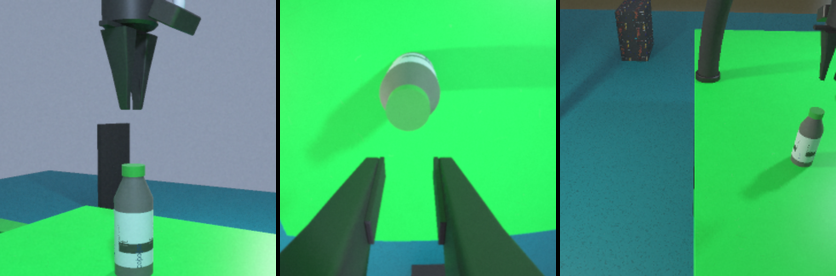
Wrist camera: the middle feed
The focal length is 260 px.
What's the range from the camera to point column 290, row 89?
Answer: 11.9 in.
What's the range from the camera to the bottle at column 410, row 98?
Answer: 6.5 in.
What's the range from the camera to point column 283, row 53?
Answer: 11.0 in.
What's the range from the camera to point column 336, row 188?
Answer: 14.4 in.
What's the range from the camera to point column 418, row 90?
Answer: 6.6 in.
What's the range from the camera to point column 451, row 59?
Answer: 11.3 in.
